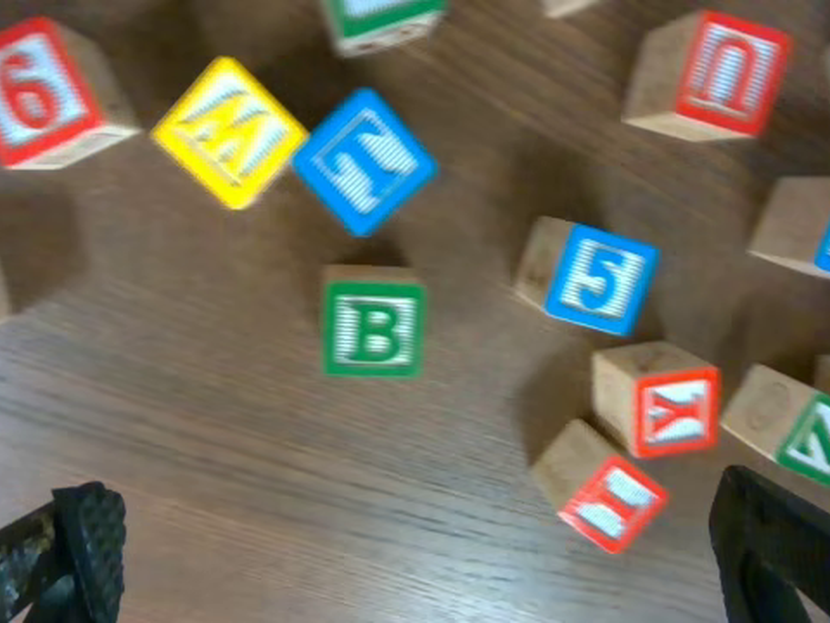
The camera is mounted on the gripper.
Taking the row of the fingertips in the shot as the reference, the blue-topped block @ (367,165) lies above it.
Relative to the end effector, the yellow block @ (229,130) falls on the left.
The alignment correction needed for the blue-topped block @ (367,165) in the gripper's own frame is 0.9 centimeters left and 3.9 centimeters up.
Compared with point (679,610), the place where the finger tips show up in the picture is higher.
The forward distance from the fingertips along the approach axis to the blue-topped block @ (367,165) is 9.1 centimeters.
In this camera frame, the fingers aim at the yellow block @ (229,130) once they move up.
